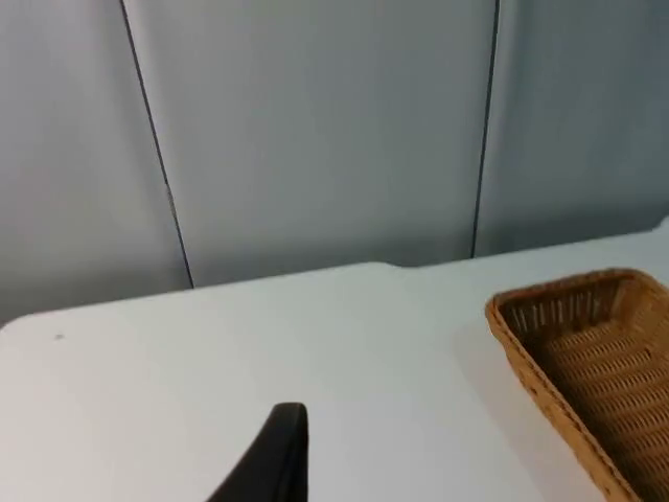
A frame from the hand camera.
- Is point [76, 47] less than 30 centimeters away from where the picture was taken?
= No.
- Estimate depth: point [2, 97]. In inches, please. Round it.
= 27
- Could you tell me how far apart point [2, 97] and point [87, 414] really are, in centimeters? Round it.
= 34
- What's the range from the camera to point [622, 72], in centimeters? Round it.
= 80
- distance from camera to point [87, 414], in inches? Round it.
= 25
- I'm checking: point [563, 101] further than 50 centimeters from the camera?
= Yes.
